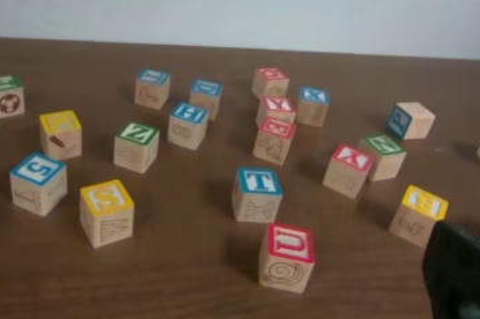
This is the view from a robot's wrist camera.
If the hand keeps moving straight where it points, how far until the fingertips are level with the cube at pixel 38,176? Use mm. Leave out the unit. 193
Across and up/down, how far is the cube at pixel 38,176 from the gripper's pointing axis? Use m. 0.10 to the left; 0.12 down
